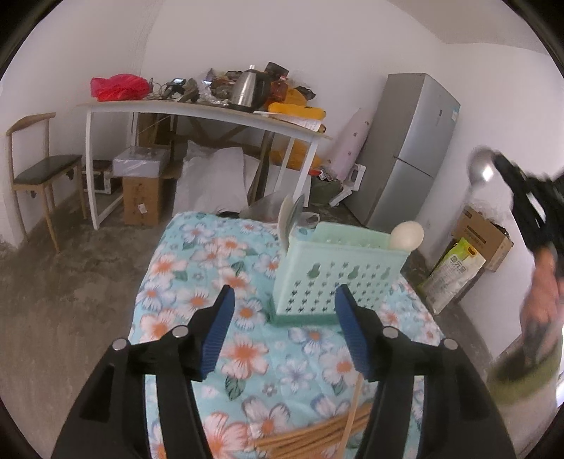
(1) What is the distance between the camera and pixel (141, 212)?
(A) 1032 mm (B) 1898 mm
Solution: (A) 1032 mm
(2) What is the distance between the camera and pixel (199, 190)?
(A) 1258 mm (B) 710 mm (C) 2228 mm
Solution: (A) 1258 mm
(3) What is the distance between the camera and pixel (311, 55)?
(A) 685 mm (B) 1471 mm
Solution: (B) 1471 mm
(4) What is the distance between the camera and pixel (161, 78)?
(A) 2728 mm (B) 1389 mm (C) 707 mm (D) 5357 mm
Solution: (B) 1389 mm
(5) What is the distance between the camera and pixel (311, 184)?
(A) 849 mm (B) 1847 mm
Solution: (B) 1847 mm
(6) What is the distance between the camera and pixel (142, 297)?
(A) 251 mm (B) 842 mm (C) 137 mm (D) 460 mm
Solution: (A) 251 mm
